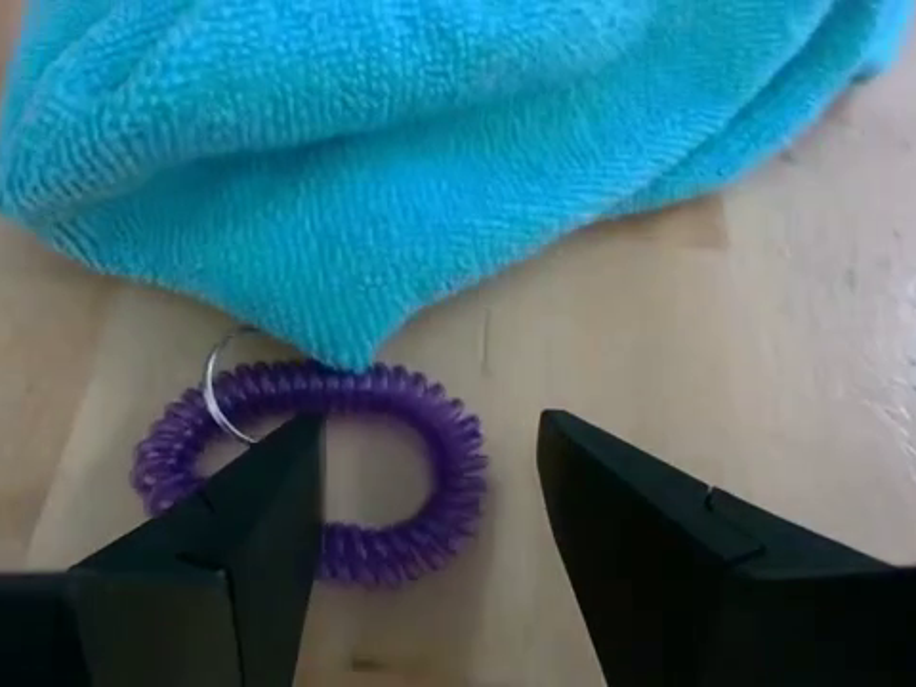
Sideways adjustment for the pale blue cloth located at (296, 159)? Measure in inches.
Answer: left 1.0 in
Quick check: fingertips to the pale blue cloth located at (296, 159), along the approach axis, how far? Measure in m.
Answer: 0.013 m
